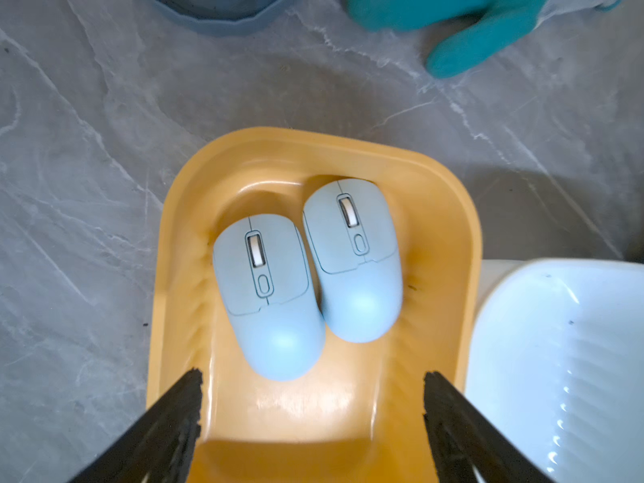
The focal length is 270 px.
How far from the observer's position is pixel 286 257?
16.8cm

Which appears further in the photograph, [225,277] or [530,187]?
[530,187]

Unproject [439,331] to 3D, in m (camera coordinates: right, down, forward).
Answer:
(0.073, 0.052, 0.174)

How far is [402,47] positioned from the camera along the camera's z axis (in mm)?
196

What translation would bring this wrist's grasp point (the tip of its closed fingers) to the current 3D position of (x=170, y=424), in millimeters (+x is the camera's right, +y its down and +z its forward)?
(-39, 2, -19)

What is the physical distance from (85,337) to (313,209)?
0.573 feet

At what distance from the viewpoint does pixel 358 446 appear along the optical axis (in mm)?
219

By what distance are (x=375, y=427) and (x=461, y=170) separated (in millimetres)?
200

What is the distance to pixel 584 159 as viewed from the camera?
23.4cm

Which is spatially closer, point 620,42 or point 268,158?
point 268,158

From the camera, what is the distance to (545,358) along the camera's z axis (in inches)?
9.68

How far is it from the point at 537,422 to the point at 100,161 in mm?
396

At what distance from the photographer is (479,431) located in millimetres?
69

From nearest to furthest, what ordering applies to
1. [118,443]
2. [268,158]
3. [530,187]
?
1. [118,443]
2. [268,158]
3. [530,187]

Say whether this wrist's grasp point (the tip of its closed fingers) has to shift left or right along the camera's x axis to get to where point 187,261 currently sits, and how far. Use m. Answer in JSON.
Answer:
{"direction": "left", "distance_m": 0.069}

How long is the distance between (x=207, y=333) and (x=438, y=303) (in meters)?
0.16

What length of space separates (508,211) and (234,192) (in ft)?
0.70

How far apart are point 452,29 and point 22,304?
0.35 metres

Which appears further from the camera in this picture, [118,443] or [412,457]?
[412,457]

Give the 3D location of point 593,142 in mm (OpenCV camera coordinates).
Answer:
(226, -77, 234)

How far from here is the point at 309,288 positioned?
0.571 feet

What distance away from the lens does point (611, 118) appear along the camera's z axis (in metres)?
0.24

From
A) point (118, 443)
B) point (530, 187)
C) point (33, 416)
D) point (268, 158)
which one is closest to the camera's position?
point (118, 443)

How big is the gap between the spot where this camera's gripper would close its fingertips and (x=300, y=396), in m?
0.13

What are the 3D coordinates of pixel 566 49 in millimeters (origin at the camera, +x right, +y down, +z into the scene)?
(194, -144, 221)

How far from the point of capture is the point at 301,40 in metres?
0.18

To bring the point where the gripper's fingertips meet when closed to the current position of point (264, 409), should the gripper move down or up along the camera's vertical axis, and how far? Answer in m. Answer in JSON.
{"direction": "down", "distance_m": 0.069}
